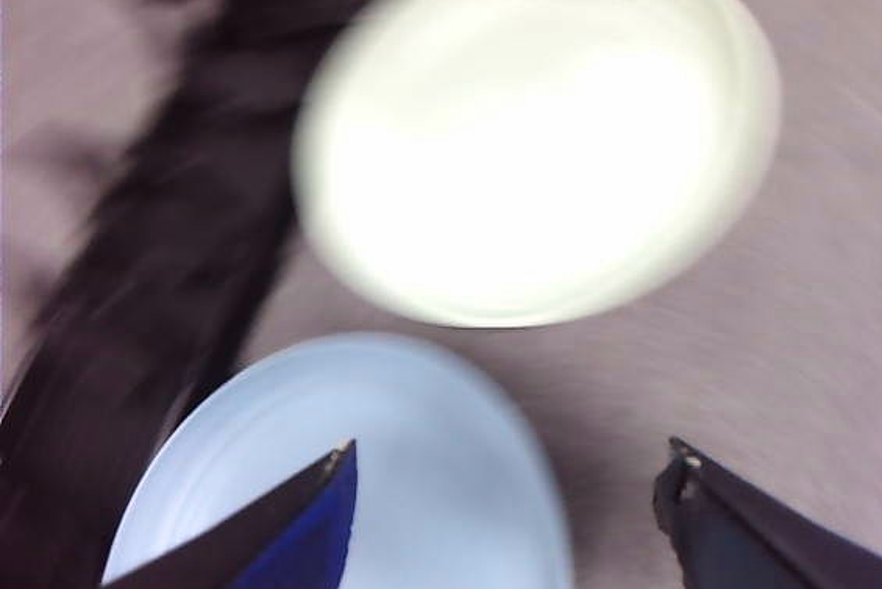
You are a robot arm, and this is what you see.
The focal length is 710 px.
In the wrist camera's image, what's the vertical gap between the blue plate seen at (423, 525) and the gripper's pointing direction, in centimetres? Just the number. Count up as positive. -11.0
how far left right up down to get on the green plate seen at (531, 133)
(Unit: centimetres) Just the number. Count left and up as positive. (-0.9, +3.8)
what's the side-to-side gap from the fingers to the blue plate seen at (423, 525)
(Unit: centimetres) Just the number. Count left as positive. +3.6
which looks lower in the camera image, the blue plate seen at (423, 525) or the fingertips the blue plate seen at (423, 525)
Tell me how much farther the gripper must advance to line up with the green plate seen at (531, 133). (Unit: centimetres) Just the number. 22.7
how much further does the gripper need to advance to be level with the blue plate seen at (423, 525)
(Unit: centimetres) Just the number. 13.0
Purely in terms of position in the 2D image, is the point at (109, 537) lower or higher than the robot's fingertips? lower
